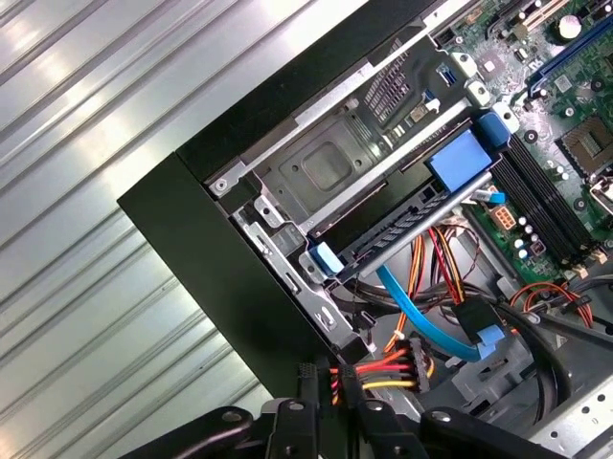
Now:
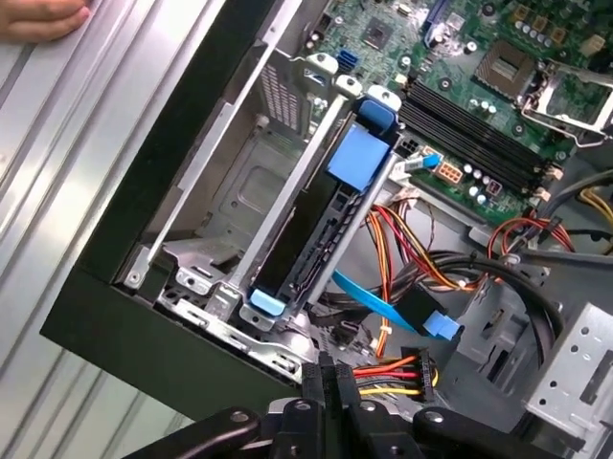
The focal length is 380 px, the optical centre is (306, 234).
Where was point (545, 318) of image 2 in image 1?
[552, 379]
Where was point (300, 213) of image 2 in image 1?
[387, 190]
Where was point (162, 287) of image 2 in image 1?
[242, 205]
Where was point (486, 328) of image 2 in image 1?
[484, 371]
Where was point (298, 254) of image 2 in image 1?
[371, 226]
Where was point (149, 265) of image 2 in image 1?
[239, 180]
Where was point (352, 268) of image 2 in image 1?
hidden
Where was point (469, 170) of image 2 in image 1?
[523, 223]
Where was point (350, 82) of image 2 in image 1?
[480, 91]
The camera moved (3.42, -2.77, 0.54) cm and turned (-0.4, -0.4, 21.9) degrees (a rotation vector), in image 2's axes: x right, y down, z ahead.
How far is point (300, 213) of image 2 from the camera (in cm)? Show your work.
Match in image 1: (387, 190)
Lens distortion: small
With the camera's turn undone = (387, 190) rotated by (0.4, 0.4, -21.9) degrees = (367, 160)
Shift in x = 367 - 300 = 67 px
Pixels from centre = 367 - 306 = 61 px
Depth = (focal length × move right - pixels from centre × move ahead) / shift = (380 × 3.42 - 61 × 0.54) / 67 = (1299.6 - 32.94) / 67 = 1266.66 / 67 = 18.9 cm
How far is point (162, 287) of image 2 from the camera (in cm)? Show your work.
Match in image 1: (242, 205)
Lens distortion: small
With the camera's turn undone = (242, 205) rotated by (0.4, 0.4, -21.9) degrees = (238, 228)
Shift in x = 238 - 162 = 76 px
Pixels from centre = 238 - 306 = -68 px
Depth = (focal length × move right - pixels from centre × move ahead) / shift = (380 × 3.42 - (-68) × 0.54) / 76 = (1299.6 - (-36.72)) / 76 = 1336.32 / 76 = 17.6 cm
